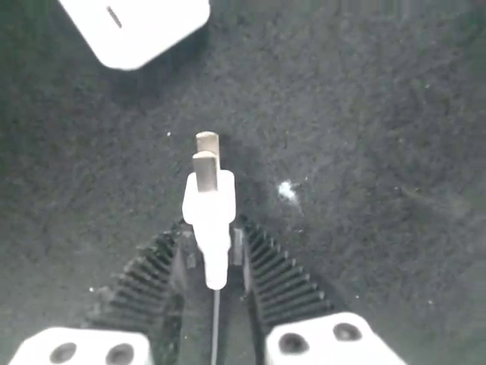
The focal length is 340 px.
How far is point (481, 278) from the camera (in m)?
0.138
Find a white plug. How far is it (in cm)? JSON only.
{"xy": [209, 195], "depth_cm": 10.4}
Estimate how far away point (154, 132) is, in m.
0.110
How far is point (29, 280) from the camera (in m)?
0.123
